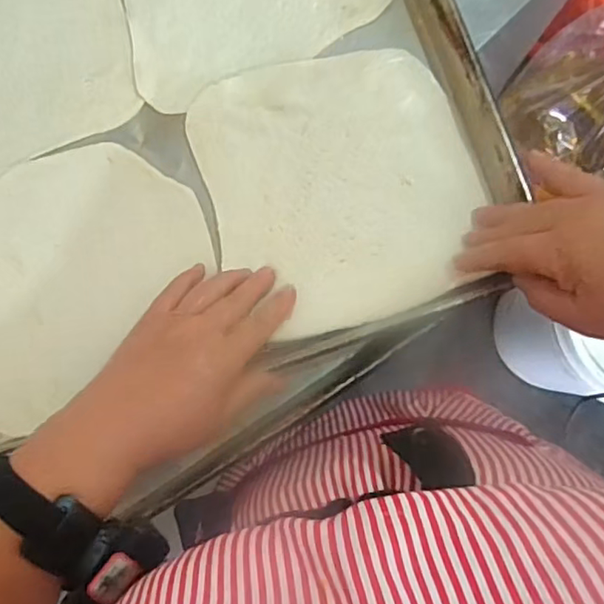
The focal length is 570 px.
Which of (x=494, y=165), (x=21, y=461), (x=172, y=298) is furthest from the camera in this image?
(x=494, y=165)

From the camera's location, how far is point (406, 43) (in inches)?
16.71

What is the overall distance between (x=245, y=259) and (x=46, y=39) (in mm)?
234

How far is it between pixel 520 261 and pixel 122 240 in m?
0.258

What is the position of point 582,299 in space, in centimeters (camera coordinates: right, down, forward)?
(14.5, -0.1, 32.7)

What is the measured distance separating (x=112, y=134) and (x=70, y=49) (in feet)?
0.257

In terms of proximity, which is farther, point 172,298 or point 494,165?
point 494,165

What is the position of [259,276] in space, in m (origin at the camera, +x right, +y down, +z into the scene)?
(-0.032, -0.017, 0.386)

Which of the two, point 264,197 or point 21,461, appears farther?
point 264,197

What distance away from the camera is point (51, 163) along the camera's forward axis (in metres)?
0.406

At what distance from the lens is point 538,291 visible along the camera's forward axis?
0.351m

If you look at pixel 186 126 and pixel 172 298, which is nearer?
pixel 172 298

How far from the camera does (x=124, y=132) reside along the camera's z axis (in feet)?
1.347

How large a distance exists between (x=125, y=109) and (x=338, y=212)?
17.7 cm

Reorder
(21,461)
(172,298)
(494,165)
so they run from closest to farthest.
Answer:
(21,461)
(172,298)
(494,165)

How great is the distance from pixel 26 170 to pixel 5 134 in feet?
0.110

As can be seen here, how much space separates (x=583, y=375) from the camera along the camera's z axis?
0.942 m

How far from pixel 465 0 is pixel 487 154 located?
0.741 ft

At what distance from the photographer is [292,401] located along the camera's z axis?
0.421 m

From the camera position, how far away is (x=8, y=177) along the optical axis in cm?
40.5

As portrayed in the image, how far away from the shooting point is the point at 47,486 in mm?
275

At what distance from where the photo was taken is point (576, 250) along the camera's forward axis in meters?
0.320

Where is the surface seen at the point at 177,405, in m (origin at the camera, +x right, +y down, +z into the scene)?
(-0.073, 0.059, 0.311)
